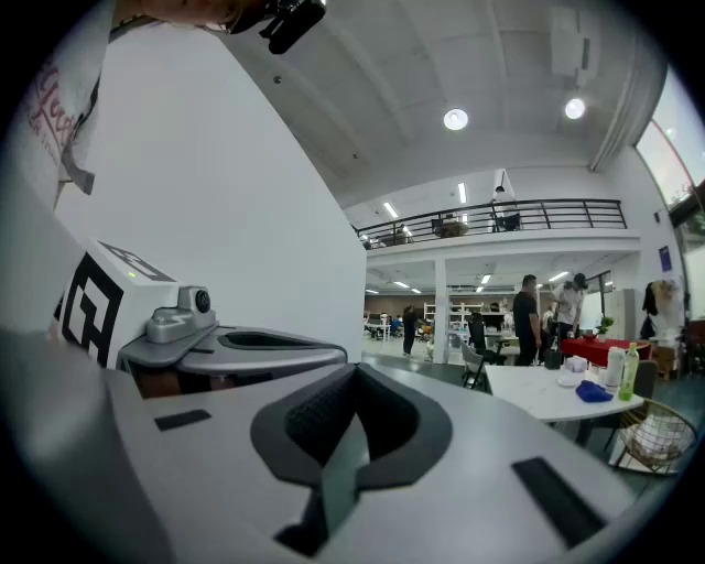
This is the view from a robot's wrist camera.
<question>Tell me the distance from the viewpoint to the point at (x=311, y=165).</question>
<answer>62.0 in.</answer>
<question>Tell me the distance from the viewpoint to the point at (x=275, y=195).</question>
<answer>47.3 in.</answer>
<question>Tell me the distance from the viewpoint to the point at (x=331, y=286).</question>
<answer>71.5 in.</answer>
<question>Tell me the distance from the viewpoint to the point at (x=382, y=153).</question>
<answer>158.1 in.</answer>
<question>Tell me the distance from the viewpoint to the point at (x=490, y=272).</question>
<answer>158.7 in.</answer>
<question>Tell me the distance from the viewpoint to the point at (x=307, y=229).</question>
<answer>60.0 in.</answer>
